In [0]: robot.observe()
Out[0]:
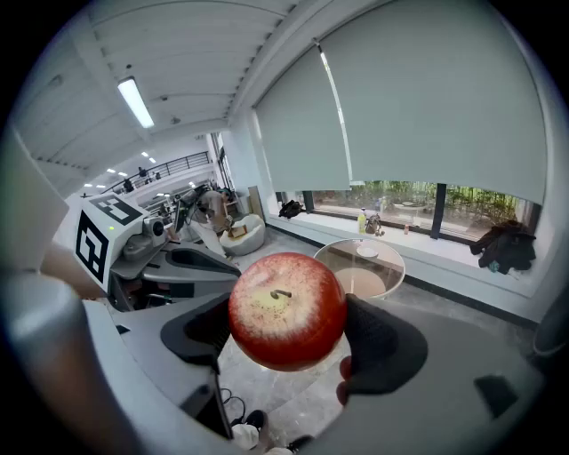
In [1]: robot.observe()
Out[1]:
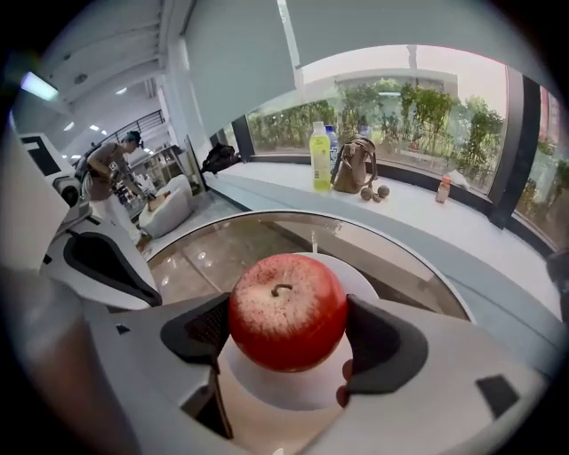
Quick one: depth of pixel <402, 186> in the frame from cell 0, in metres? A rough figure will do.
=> 1.2 metres.
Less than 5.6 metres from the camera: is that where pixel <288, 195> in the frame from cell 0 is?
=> Yes.
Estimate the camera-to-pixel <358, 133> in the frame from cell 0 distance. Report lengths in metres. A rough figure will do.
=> 1.2 metres.
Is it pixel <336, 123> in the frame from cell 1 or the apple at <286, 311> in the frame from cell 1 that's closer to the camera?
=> The apple at <286, 311> in the frame from cell 1.
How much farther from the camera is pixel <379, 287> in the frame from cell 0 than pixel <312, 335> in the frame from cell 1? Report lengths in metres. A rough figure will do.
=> 0.6 metres.
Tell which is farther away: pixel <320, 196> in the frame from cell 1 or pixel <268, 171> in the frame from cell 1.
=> Pixel <268, 171> in the frame from cell 1.
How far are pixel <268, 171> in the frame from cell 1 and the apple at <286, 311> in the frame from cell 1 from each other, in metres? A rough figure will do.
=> 0.9 metres.
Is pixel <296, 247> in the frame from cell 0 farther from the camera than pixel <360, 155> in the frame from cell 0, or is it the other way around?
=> Pixel <296, 247> in the frame from cell 0.
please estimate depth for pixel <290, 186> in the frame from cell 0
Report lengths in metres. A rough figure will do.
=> 2.4 metres.
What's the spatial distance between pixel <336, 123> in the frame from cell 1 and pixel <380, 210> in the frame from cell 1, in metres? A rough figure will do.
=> 0.6 metres.
